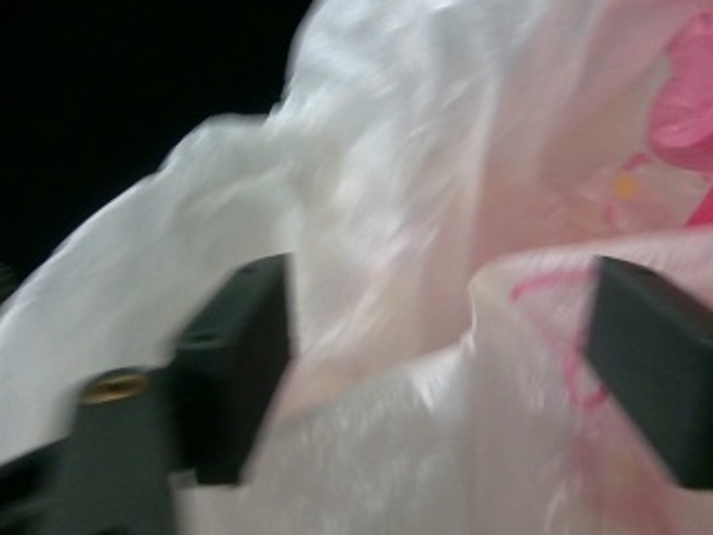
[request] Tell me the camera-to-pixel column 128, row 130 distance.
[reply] Around 107.7 cm.
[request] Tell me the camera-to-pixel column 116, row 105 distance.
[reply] Around 105.7 cm.
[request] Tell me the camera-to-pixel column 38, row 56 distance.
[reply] Around 96.7 cm.
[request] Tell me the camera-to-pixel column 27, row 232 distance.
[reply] Around 104.2 cm.
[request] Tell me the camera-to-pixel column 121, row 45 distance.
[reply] Around 102.6 cm.
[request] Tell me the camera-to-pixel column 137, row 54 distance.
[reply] Around 104.3 cm.
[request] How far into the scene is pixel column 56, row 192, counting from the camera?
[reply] That's 104.8 cm.
